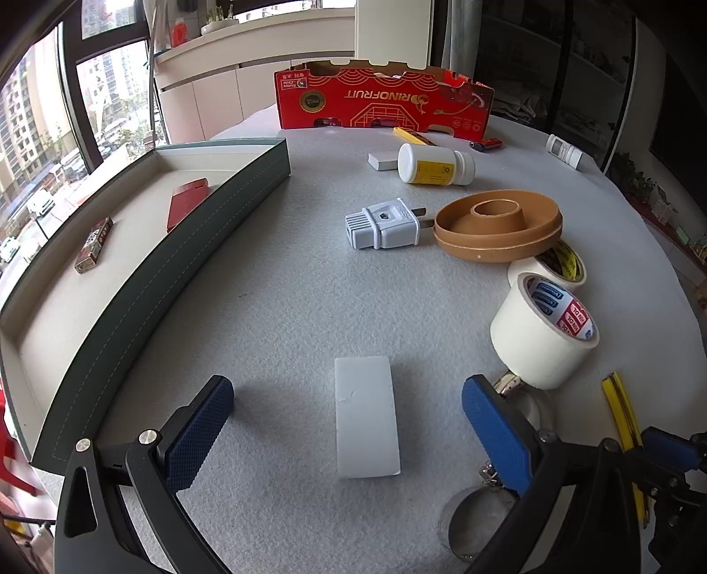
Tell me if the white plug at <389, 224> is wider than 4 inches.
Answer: no
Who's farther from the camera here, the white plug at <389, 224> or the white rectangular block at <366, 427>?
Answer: the white plug
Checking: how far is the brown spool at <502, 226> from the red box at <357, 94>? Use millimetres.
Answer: 275 millimetres
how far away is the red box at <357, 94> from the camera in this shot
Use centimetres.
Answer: 27.3 centimetres
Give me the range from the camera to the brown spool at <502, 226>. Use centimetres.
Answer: 12.9 centimetres
